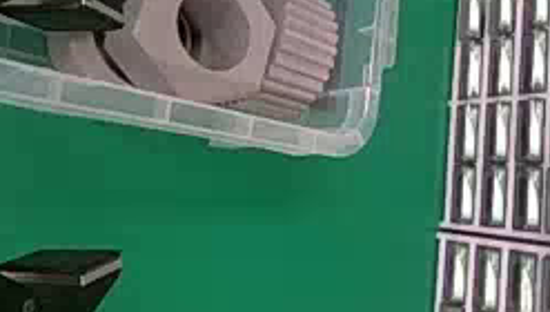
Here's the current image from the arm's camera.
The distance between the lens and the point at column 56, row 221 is 34.5 cm.
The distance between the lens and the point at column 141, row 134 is 37.9 cm.
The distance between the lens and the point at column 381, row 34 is 33.5 cm.
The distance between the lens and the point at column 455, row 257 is 58.2 cm.
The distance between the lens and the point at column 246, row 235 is 43.6 cm.
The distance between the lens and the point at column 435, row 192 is 60.4 cm.
